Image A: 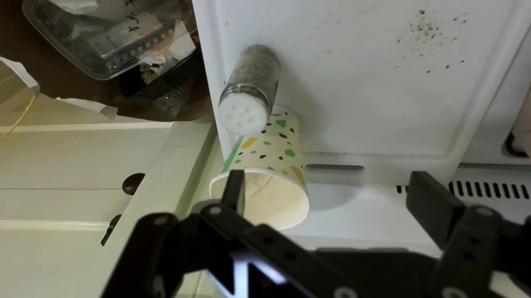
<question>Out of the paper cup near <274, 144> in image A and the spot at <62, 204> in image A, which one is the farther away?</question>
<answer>spot at <62, 204> in image A</answer>
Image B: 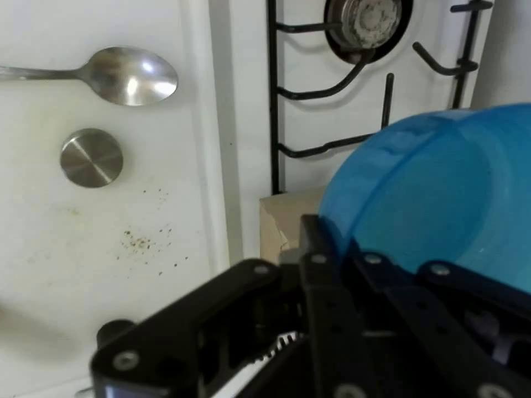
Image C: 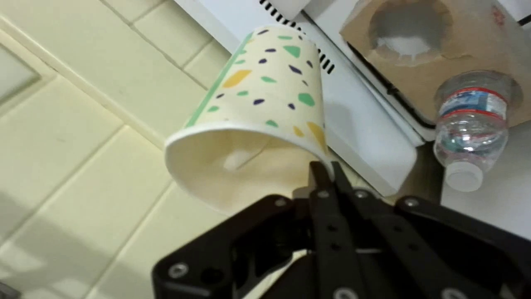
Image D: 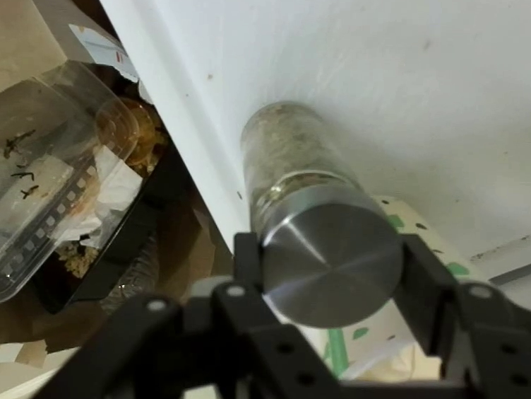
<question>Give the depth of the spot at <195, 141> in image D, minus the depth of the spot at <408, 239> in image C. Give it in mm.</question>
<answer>157</answer>
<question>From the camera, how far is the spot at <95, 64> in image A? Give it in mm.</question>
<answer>511</answer>
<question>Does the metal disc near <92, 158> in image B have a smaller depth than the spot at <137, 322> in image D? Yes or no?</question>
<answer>No.</answer>
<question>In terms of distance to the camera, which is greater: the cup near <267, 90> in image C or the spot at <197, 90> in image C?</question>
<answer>spot at <197, 90> in image C</answer>
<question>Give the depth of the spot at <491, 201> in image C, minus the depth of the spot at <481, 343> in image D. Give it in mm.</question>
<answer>344</answer>
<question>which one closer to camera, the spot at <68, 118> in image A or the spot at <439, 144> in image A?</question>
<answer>spot at <439, 144> in image A</answer>
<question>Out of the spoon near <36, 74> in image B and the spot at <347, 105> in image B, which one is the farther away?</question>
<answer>spot at <347, 105> in image B</answer>
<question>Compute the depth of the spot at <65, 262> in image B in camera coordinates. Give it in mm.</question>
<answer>342</answer>
